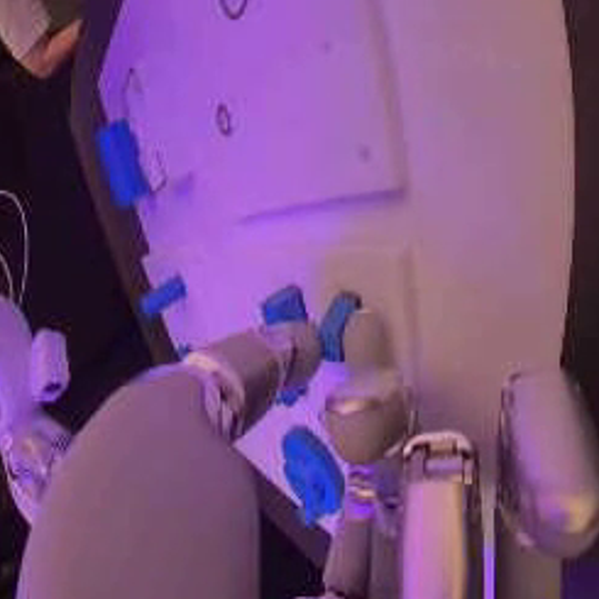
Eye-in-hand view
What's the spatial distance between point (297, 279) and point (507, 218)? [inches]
About 3.7 inches
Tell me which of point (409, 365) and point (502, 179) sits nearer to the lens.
Point (502, 179)
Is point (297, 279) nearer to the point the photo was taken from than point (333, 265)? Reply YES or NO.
NO
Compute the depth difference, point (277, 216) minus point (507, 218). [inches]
About 2.9 inches
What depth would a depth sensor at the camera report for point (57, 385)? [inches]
About 10.7 inches
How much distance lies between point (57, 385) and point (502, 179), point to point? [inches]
About 14.1 inches
